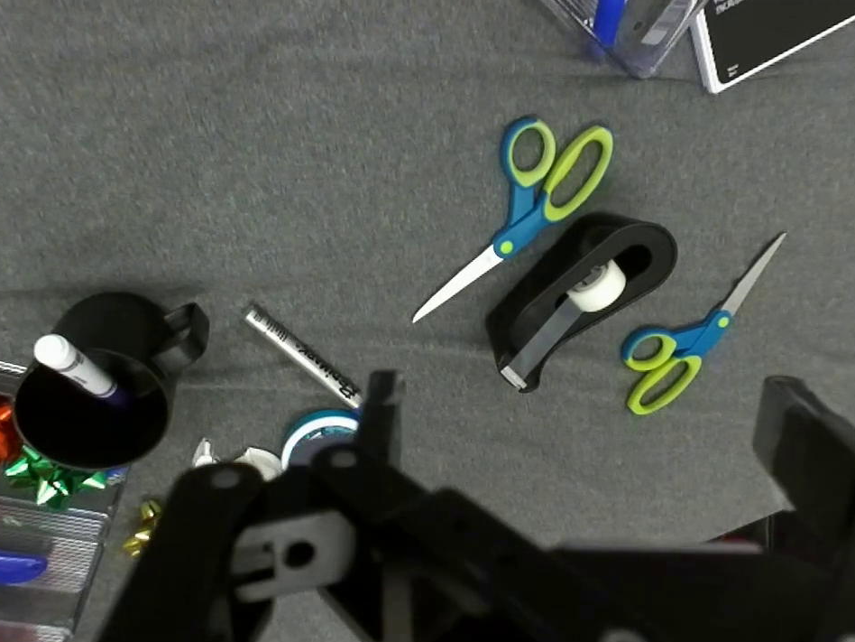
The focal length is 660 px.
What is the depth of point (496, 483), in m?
0.621
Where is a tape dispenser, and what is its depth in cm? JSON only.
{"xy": [510, 315], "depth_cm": 51.0}
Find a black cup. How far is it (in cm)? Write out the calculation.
Position in the image: (107, 325)
Edges: (62, 465), (144, 296)
Size in pixels = √((144 − 62)² + (465 − 296)²) = 188 px
Actual size ≈ 11.9 cm
Distance = focal length × actual size ÷ size in pixels = 660 × 11.9 ÷ 188 = 41.8 cm
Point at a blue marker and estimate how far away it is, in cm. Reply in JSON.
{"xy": [298, 352], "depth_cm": 50.6}
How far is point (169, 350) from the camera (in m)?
0.398
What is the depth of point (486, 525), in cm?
9.1
